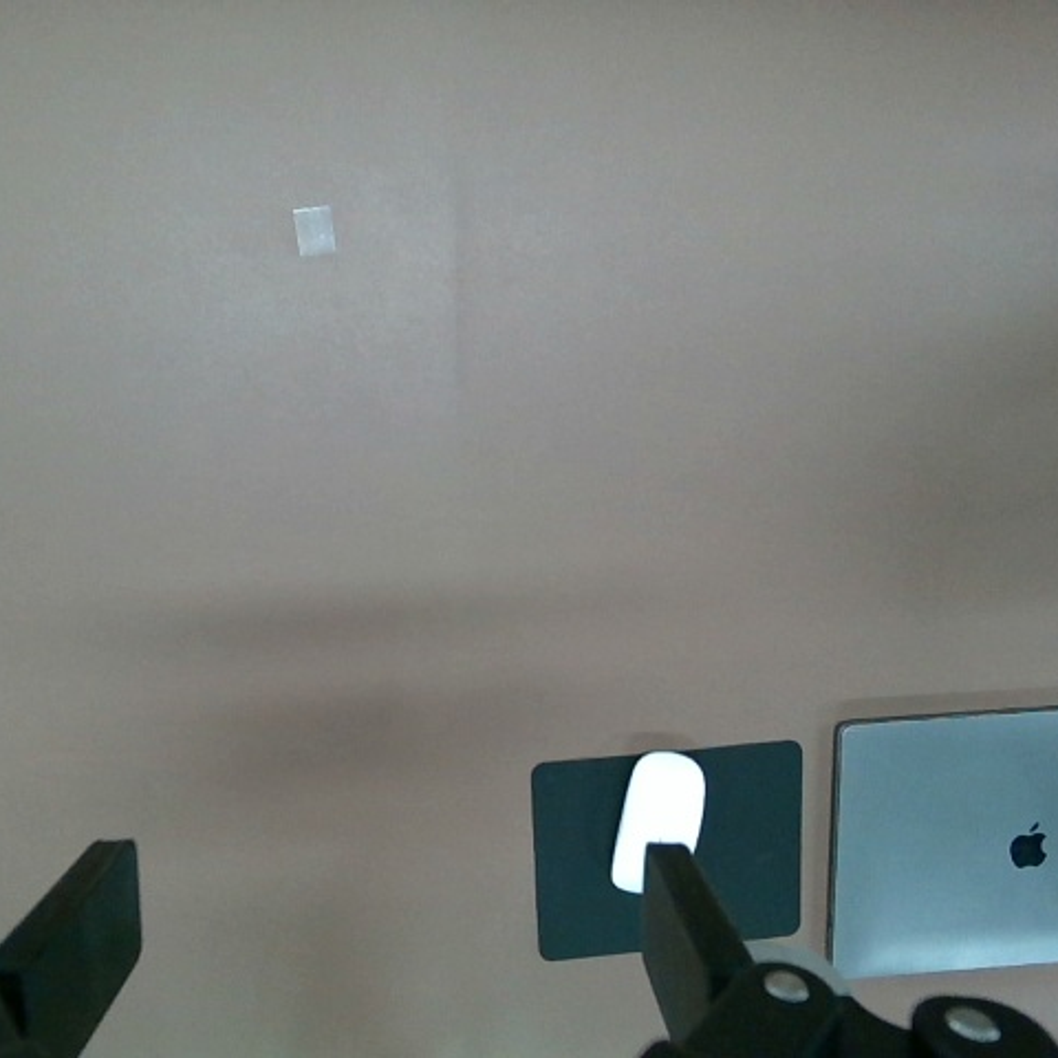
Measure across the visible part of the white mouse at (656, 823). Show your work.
True size ≈ 5.9 cm
Edge pixels: (621, 815), (696, 832)
Size in pixels = √((696 - 621)² + (832 - 815)²) = 77 px
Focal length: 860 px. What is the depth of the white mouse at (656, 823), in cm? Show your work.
Distance = focal length × true size / size in pixels = 860 × 5.9 / 77 = 65.9 cm
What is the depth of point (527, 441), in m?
0.595
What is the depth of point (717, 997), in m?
0.112
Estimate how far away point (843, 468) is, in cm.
61.3
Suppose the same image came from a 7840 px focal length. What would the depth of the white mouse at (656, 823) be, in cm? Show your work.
Distance = focal length × true size / size in pixels = 7840 × 5.9 / 77 = 600.7 cm
